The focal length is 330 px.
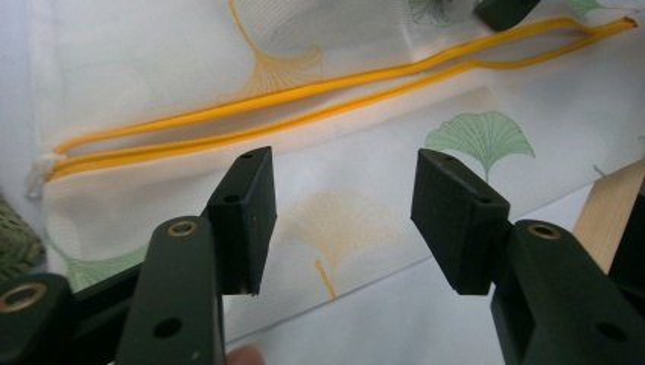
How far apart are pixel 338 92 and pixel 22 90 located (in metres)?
0.152

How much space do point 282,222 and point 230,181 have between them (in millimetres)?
48

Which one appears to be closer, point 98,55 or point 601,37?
point 98,55

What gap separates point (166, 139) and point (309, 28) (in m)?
0.102

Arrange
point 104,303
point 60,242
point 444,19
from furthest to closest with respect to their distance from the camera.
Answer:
point 444,19 → point 60,242 → point 104,303

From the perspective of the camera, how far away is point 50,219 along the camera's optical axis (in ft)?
0.422

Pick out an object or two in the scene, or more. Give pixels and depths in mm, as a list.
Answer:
- table (607, 206): 173 mm
- zipper (320, 95): 166 mm

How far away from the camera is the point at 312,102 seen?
0.163 m

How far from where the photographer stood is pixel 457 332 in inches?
4.86

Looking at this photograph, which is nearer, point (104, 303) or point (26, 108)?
point (104, 303)

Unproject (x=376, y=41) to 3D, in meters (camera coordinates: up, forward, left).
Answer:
(0.082, 0.192, -0.031)

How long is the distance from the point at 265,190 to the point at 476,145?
0.384ft

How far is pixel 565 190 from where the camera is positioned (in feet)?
0.542

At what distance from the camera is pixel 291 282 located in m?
0.124

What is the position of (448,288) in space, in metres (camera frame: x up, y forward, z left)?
(-0.042, 0.131, -0.050)

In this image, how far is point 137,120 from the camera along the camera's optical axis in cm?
15.2

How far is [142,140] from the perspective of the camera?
0.148 m

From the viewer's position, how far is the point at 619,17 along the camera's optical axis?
0.240m
